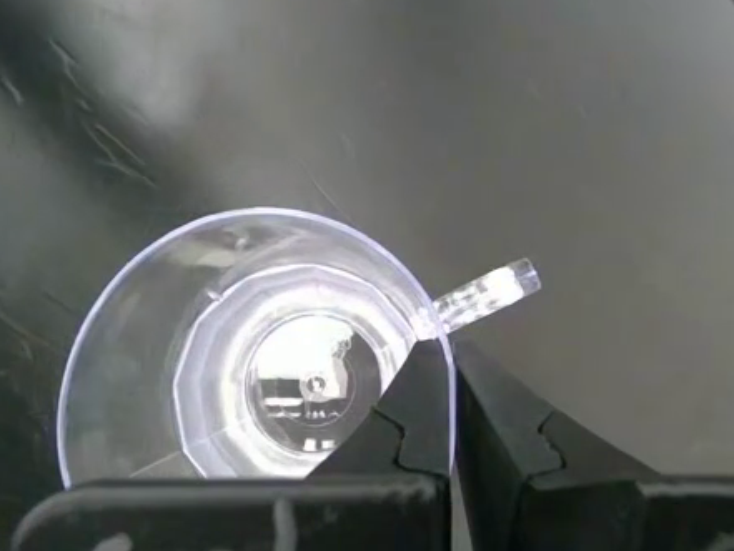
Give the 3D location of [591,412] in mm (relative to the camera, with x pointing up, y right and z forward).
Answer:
(-51, 85, 198)

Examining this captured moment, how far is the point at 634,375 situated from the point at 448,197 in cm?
10.1

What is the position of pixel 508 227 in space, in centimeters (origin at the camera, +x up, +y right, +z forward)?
(2.0, 5.8, 21.6)

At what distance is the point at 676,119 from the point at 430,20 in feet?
0.375

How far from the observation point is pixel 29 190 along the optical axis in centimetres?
24.1

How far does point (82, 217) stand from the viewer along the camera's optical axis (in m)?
0.237

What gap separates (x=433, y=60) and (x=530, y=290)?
11.0 cm

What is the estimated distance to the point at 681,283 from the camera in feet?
0.663

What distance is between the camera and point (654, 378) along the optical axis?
196 mm

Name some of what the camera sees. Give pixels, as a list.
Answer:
- handle (481, 293)

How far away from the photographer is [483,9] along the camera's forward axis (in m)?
0.238

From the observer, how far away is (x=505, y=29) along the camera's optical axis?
0.770 feet

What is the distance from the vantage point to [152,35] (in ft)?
0.821

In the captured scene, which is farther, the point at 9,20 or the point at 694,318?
the point at 9,20

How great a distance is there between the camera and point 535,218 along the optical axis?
21.6cm

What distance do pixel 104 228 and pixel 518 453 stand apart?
219 mm

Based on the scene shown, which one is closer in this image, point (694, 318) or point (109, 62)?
point (694, 318)
